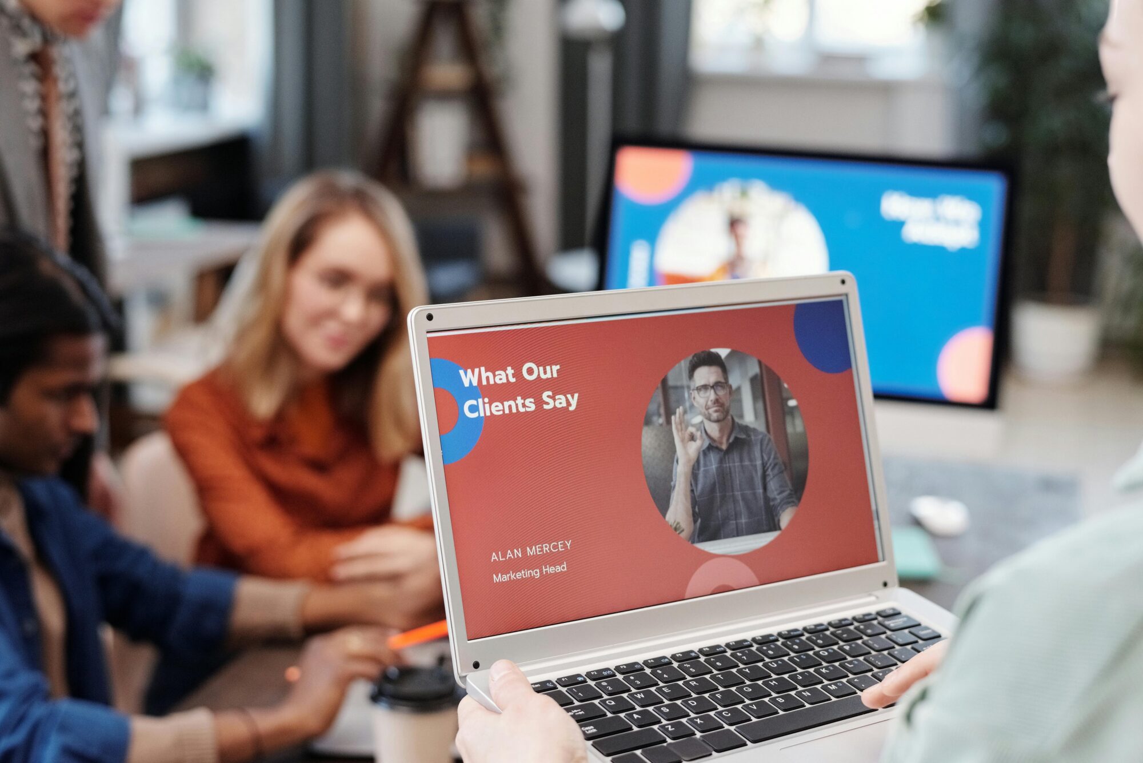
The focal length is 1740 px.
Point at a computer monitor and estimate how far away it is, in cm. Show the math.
Position in the image: (831, 228)
Edge pixels: (611, 180), (1002, 297)
Apparent span = √((1002 - 611)² + (297 - 180)²) = 408 px
Actual span ≈ 45.9 cm
Depth = focal length × actual span / apparent span = 1740 × 45.9 / 408 = 195.8 cm
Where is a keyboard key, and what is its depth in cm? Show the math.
Position in the image: (802, 720)
Edge pixels: (738, 732), (871, 708)
Apparent span = √((871 - 738)² + (732 - 708)²) = 135 px
Actual span ≈ 9.8 cm
Depth = focal length × actual span / apparent span = 1740 × 9.8 / 135 = 126.3 cm
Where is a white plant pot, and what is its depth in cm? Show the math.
Position in the image: (1055, 340)
Edge pixels: (1012, 334), (1098, 347)
Apparent span = √((1098 - 1012)² + (347 - 334)²) = 87 px
Actual span ≈ 24.9 cm
Depth = focal length × actual span / apparent span = 1740 × 24.9 / 87 = 498.0 cm
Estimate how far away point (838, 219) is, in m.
1.964
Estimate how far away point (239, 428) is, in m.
2.132
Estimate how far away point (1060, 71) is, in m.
4.695
